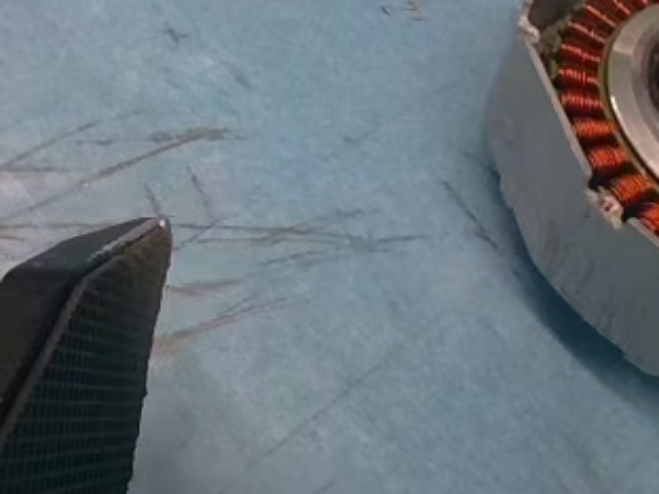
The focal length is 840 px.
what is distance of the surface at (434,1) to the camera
18.8 centimeters

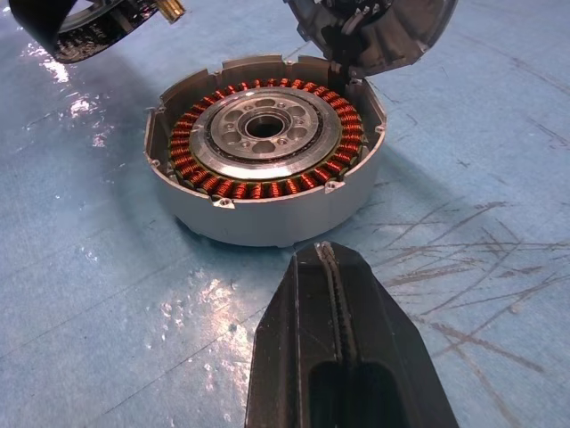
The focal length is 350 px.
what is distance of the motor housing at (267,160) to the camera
13.1 centimeters

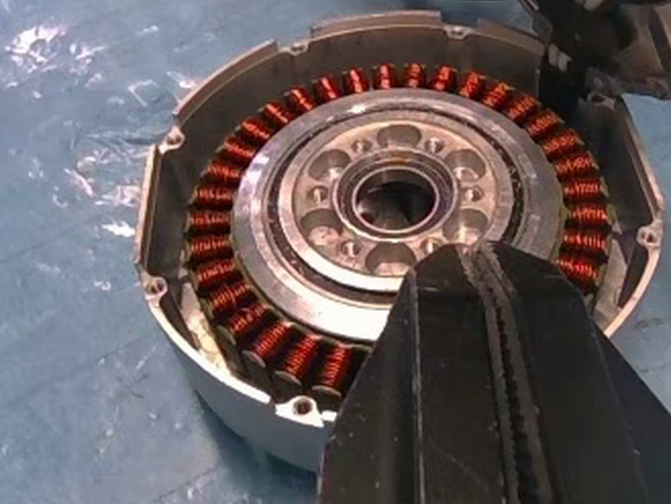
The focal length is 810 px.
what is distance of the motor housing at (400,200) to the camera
15.9 centimeters

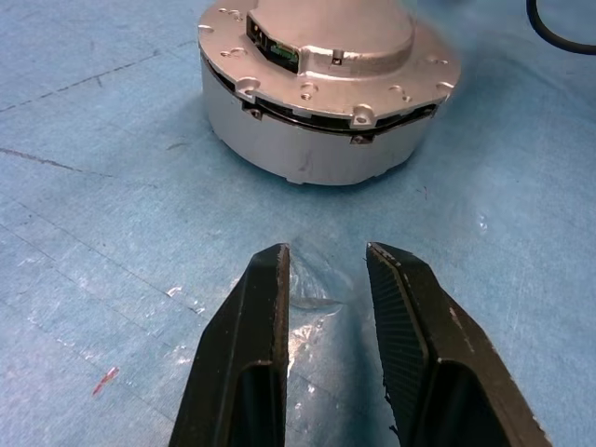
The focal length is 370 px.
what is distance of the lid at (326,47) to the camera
11.3 centimeters

